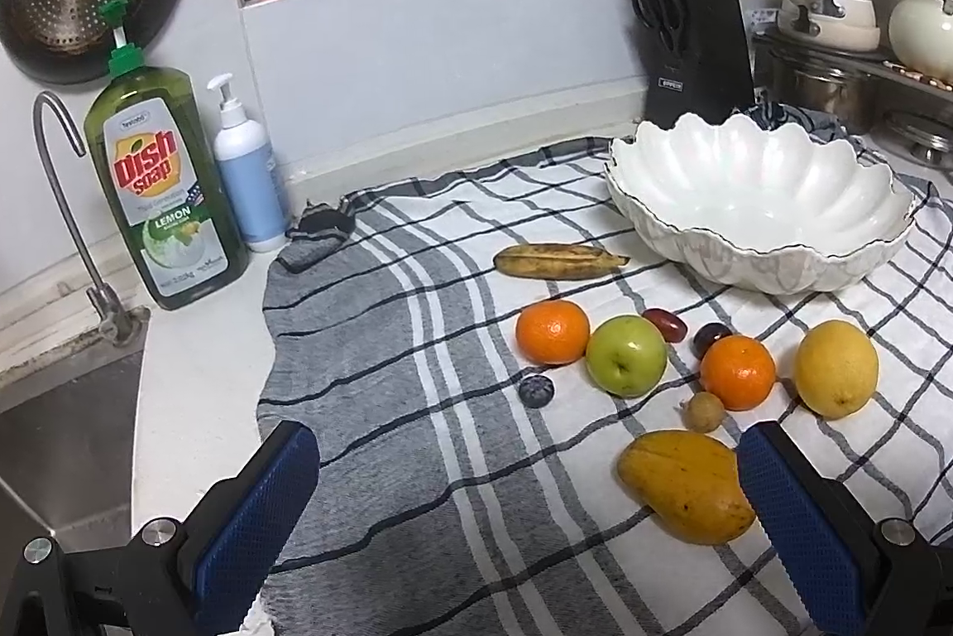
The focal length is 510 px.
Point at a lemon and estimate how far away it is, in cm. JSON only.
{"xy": [834, 361], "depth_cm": 24.8}
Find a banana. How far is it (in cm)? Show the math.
Pixel: (526, 260)
Edge pixels: (493, 262), (628, 262)
Apparent size = 628 - 493 = 135 px
True size ≈ 10.6 cm
Distance from the camera = focal length · true size / apparent size = 510 · 10.6 / 135 = 40.0 cm
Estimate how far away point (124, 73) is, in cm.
31.4
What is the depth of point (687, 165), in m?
0.50
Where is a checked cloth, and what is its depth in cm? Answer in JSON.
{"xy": [481, 615], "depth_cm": 19.5}
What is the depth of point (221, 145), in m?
0.41
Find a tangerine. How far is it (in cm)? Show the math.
Pixel: (549, 328)
Edge pixels: (553, 299), (553, 365)
Apparent size = 365 - 299 = 66 px
True size ≈ 4.2 cm
Distance from the camera = focal length · true size / apparent size = 510 · 4.2 / 66 = 32.5 cm
